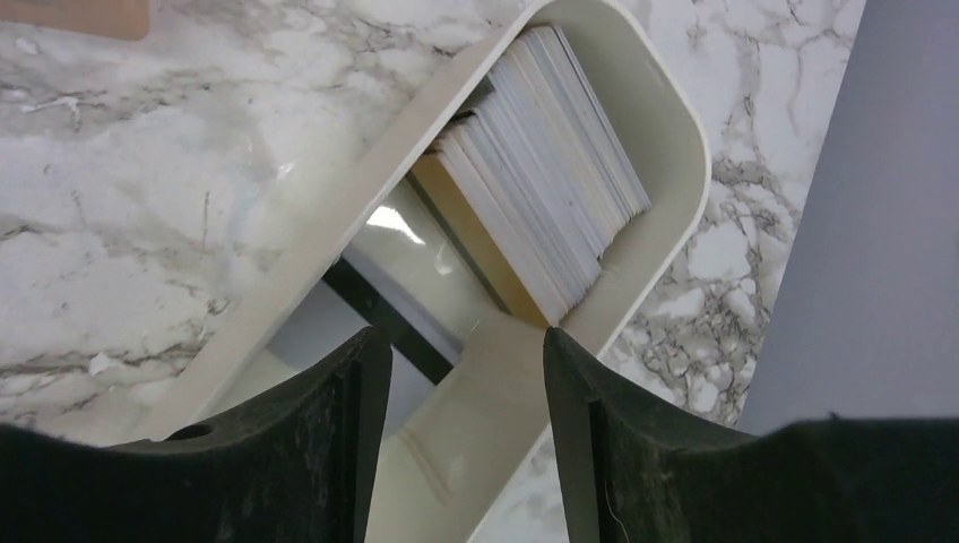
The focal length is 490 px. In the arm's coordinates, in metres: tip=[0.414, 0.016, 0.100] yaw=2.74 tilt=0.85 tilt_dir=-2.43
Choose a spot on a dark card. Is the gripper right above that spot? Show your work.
Dark card: pixel (385, 311)
Where the gripper would land: (393, 297)
Error right in the image ≈ -0.004 m
Error up in the image ≈ -0.006 m
Image right, in the arm's axes = (cos(yaw), sin(yaw)) = (cos(2.74), sin(2.74)) = (-0.920, 0.391)
Image up, in the arm's axes = (-sin(yaw), cos(yaw)) = (-0.391, -0.920)
Move = error right × image right + error up × image up = -0.004 × (-0.920, 0.391) + (-0.006) × (-0.391, -0.920) = (0.006, 0.004) m
New position = tip + move = (0.414, 0.016) + (0.006, 0.004) = (0.420, 0.020) m
Length of the move = √(0.006² + 0.004²) = 0.007 m
Lined up (within 0.02 m)? 0.007 < 0.02, so yes
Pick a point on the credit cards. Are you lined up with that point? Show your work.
Credit cards: pixel (543, 170)
Where the gripper would land: (393, 297)
Error right in the image ≈ 0.044 m
Error up in the image ≈ 0.052 m
Image right, in the arm's axes = (cos(yaw), sin(yaw)) = (cos(2.74), sin(2.74)) = (-0.920, 0.391)
Image up, in the arm's axes = (-sin(yaw), cos(yaw)) = (-0.391, -0.920)
Move = error right × image right + error up × image up = 0.044 × (-0.920, 0.391) + 0.052 × (-0.391, -0.920) = (-0.061, -0.031) m
New position = tip + move = (0.414, 0.016) + (-0.061, -0.031) = (0.353, -0.015) m
Length of the move = √((-0.061)² + (-0.031)²) = 0.068 m
Lined up (within 0.02 m)? 0.068 ≥ 0.02, so no
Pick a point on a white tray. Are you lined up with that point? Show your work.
White tray: pixel (679, 147)
Where the gripper would land: (393, 297)
Error right in the image ≈ 0.100 m
Error up in the image ≈ 0.061 m
Image right, in the arm's axes = (cos(yaw), sin(yaw)) = (cos(2.74), sin(2.74)) = (-0.920, 0.391)
Image up, in the arm's axes = (-sin(yaw), cos(yaw)) = (-0.391, -0.920)
Move = error right × image right + error up × image up = 0.100 × (-0.920, 0.391) + 0.061 × (-0.391, -0.920) = (-0.116, -0.017) m
New position = tip + move = (0.414, 0.016) + (-0.116, -0.017) = (0.298, -0.001) m
Length of the move = √((-0.116)² + (-0.017)²) = 0.117 m
Lined up (within 0.02 m)? 0.117 ≥ 0.02, so no
